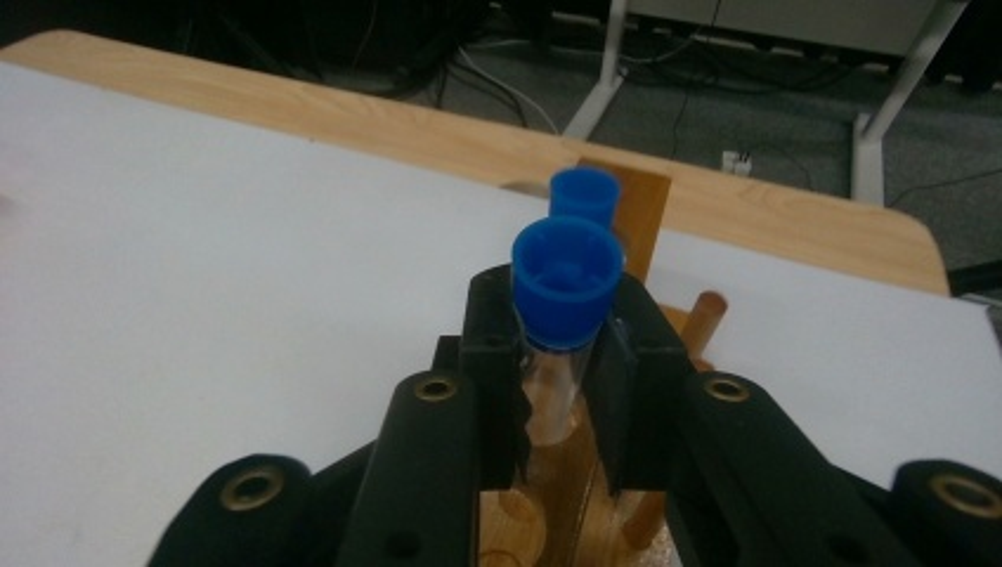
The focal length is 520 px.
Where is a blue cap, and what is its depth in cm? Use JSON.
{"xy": [565, 251], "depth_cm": 8.4}
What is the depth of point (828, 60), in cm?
172.6
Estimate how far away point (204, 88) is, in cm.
44.3
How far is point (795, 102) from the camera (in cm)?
160.0
